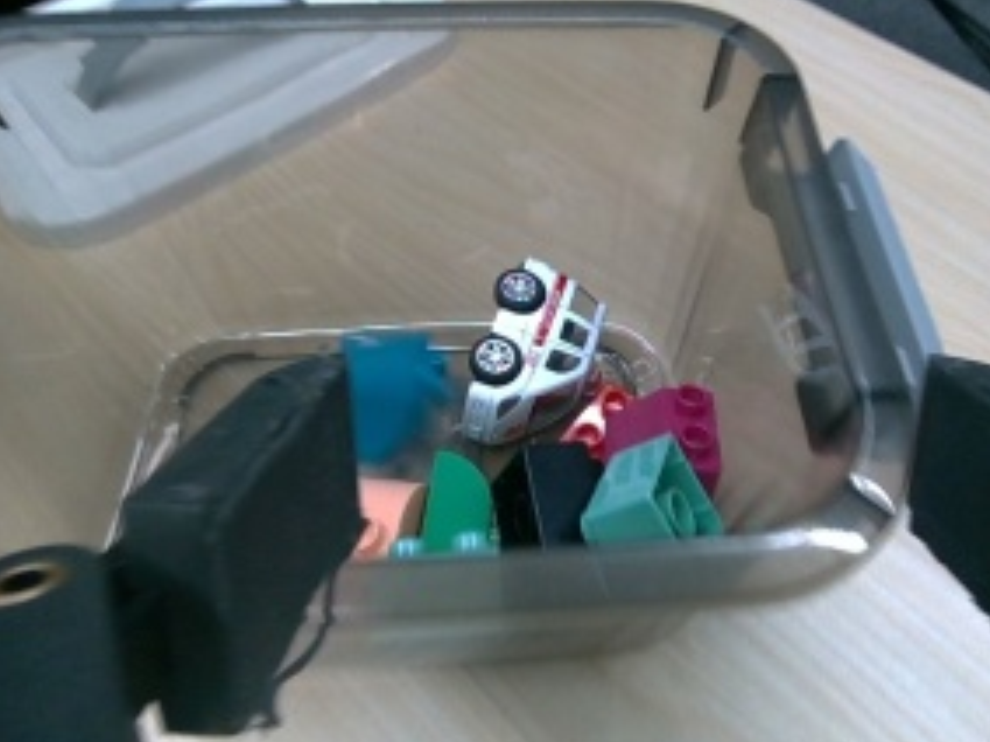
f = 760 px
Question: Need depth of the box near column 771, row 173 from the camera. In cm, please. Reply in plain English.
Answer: The box near column 771, row 173 is at a depth of 18.6 centimeters.

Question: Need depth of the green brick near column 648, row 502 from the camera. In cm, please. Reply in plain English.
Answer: The green brick near column 648, row 502 is at a depth of 17.9 centimeters.

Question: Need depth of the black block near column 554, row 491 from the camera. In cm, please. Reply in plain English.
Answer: The black block near column 554, row 491 is at a depth of 20.2 centimeters.

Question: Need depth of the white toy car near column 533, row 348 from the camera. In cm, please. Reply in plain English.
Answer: The white toy car near column 533, row 348 is at a depth of 24.7 centimeters.

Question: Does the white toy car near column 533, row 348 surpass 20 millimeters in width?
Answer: yes

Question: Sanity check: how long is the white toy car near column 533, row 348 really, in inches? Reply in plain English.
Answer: In the real world, the longest dimension of the white toy car near column 533, row 348 is about 2.4 inches.

